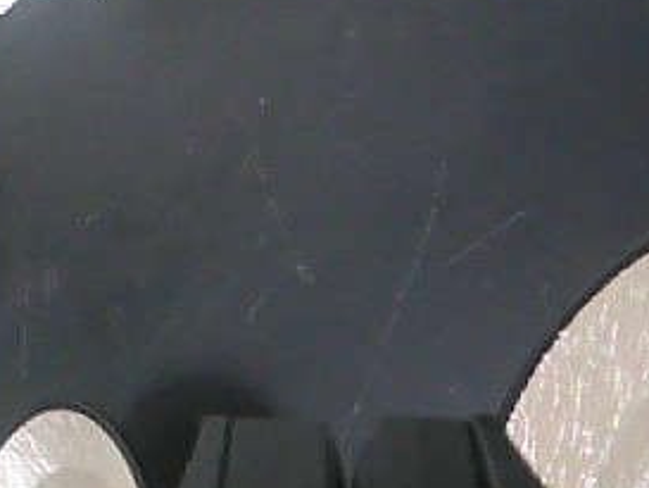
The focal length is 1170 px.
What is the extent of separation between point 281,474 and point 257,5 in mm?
473

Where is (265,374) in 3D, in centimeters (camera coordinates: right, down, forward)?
(-2.5, 5.6, 50.9)

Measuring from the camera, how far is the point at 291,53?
1.730 ft

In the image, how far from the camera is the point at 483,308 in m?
0.411

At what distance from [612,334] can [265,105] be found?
0.264m

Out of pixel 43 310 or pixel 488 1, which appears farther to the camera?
pixel 43 310

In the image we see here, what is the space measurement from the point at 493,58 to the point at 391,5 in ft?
0.224

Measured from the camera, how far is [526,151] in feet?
1.329

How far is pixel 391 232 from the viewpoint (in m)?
0.456

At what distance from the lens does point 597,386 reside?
31.4 centimetres

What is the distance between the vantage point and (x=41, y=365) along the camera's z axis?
0.680 meters

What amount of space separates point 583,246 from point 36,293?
40.9 centimetres

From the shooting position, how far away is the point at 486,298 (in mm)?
411

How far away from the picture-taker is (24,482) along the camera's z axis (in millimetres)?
586

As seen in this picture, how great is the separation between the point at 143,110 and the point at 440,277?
0.844 feet

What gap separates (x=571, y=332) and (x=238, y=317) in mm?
235

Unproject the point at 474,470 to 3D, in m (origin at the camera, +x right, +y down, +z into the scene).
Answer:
(0.013, 0.020, 0.106)

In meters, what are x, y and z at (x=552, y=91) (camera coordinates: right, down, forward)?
(0.078, -0.052, 0.400)

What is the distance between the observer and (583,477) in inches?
12.39
